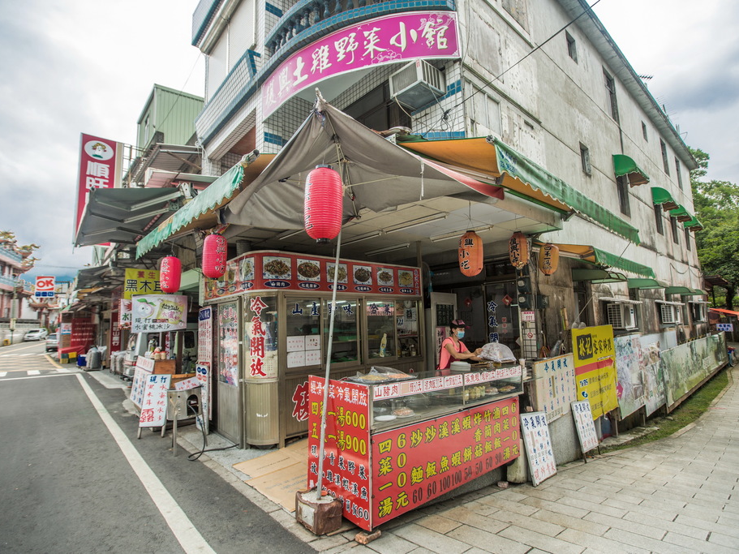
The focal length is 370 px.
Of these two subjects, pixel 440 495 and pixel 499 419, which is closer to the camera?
pixel 440 495

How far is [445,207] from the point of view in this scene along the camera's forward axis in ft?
18.6

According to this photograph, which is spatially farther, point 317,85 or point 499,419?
point 317,85

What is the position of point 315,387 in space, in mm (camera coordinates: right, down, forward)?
(-640, 1311, 4377)

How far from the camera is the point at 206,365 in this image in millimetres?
7294

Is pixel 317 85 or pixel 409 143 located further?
pixel 317 85

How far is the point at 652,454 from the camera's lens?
6.91 meters

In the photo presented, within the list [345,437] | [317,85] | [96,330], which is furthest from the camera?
[96,330]

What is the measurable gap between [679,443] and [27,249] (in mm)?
67709

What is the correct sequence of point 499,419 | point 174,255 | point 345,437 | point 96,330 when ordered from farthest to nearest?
point 96,330, point 174,255, point 499,419, point 345,437

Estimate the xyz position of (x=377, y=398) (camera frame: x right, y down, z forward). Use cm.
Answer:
(8, 122, 369)

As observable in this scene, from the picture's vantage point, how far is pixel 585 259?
898 cm

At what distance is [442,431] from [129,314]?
9.40 metres

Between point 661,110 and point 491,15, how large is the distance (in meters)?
15.9

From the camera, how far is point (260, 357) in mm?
6105

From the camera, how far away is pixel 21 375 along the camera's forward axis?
16.0 metres

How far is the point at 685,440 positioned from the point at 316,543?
8.61m

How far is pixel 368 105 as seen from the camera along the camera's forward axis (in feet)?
28.1

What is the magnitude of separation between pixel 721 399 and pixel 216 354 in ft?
52.0

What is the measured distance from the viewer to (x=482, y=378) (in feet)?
15.9

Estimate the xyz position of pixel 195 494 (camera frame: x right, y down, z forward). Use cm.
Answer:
(-219, 272, 459)

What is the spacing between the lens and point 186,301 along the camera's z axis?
872 centimetres

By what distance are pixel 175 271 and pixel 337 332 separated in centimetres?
389
